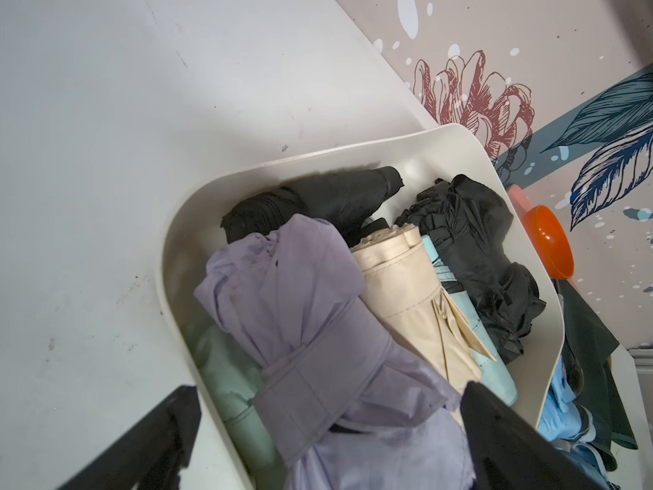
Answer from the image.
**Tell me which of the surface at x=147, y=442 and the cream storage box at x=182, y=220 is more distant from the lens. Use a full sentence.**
Of the surface at x=147, y=442 and the cream storage box at x=182, y=220, the one with the larger depth is the cream storage box at x=182, y=220.

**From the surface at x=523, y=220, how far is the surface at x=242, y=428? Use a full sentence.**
Measured point to point, the surface at x=523, y=220 and the surface at x=242, y=428 are 472 mm apart.

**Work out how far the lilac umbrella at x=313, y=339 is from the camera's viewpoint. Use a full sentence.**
The picture puts the lilac umbrella at x=313, y=339 at a depth of 120 mm.

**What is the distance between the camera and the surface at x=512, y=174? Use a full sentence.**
The distance between the lens and the surface at x=512, y=174 is 522 mm.

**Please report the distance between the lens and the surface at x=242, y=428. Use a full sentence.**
From the lens, the surface at x=242, y=428 is about 129 mm away.

